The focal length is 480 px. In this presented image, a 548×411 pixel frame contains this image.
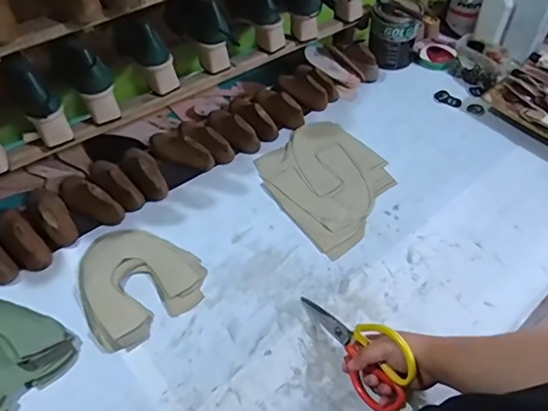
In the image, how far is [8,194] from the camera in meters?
1.116

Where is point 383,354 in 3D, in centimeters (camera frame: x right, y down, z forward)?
(14.5, 19.4, 62.6)

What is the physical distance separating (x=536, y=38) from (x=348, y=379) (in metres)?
0.922

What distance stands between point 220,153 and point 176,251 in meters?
0.211

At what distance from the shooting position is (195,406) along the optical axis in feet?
2.220

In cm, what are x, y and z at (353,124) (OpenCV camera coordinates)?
(17.1, -17.0, 99.4)

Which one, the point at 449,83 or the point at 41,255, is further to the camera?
the point at 449,83

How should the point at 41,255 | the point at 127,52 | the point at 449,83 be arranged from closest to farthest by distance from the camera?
1. the point at 41,255
2. the point at 127,52
3. the point at 449,83

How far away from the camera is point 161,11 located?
3.076ft

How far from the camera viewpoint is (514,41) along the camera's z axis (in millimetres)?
1085

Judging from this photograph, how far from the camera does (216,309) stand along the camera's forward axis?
0.766 m

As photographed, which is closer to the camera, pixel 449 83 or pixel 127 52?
pixel 127 52

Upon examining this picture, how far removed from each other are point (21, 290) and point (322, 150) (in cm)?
56.1

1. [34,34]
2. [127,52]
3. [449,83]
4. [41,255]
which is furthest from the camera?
[449,83]

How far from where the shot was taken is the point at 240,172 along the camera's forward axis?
0.929 m

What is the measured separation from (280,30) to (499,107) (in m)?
0.479

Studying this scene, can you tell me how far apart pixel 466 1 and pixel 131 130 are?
2.818ft

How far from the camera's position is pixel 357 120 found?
1003 millimetres

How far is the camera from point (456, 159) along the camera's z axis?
0.919m

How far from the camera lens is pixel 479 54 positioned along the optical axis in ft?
3.531

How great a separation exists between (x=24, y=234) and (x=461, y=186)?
0.753m

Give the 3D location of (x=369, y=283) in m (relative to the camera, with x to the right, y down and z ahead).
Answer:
(0.156, 0.126, 0.771)
